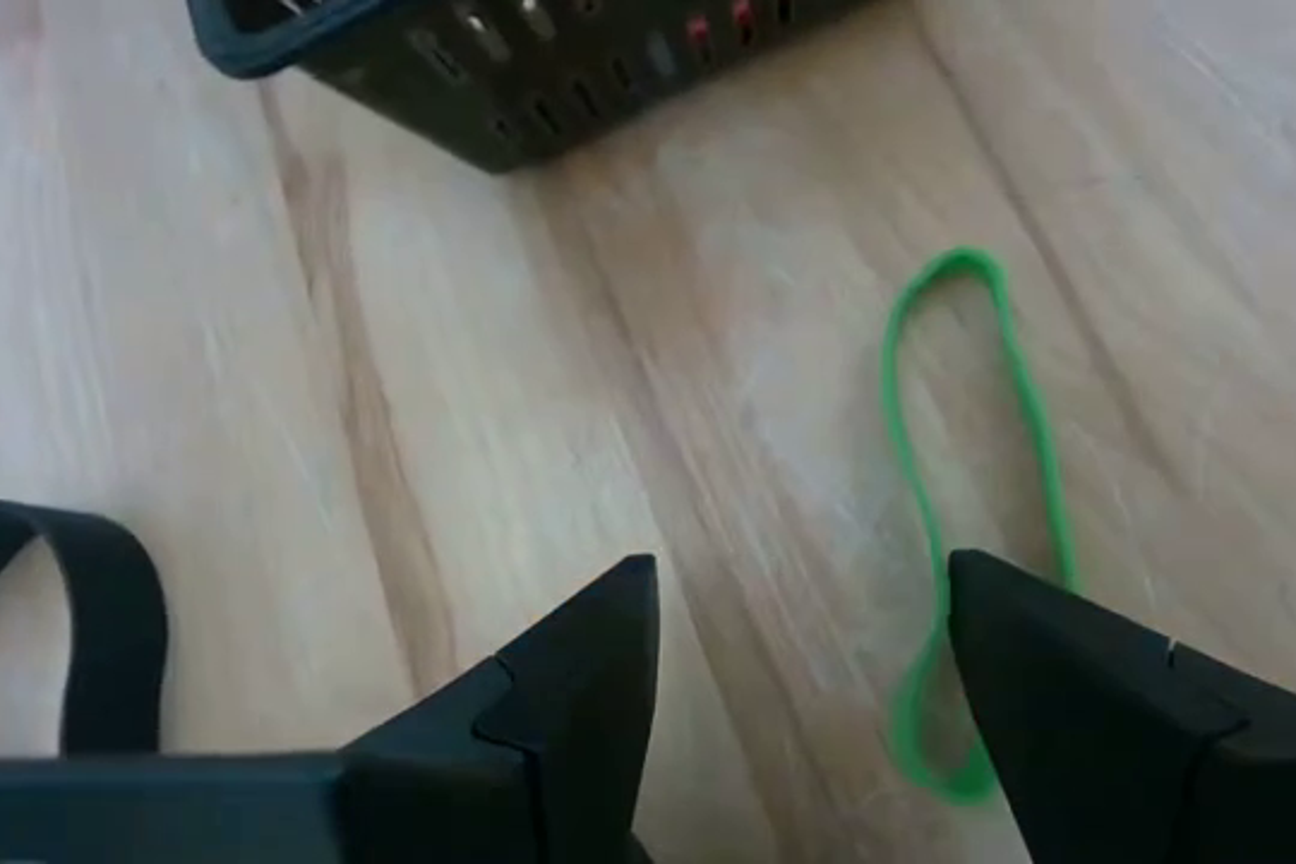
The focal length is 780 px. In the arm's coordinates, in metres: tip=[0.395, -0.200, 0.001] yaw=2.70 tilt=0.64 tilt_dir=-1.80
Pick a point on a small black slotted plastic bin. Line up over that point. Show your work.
Small black slotted plastic bin: pixel (505, 75)
Going straight down, the gripper lands at: (800, 580)
Error right in the picture ≈ -0.039 m
Error up in the picture ≈ 0.070 m
Picture right, in the arm's axes = (cos(yaw), sin(yaw)) = (cos(2.70), sin(2.70)) = (-0.904, 0.427)
Picture up, in the arm's axes = (-sin(yaw), cos(yaw)) = (-0.427, -0.904)
Move = error right × picture right + error up × picture up = -0.039 × (-0.904, 0.427) + 0.070 × (-0.427, -0.904) = (0.005, -0.080) m
New position = tip + move = (0.395, -0.200) + (0.005, -0.080) = (0.400, -0.280) m
Length of the move = √(0.005² + (-0.080)²) = 0.080 m
Lined up before the move (within 0.02 m)? 0.080 ≥ 0.02, so no
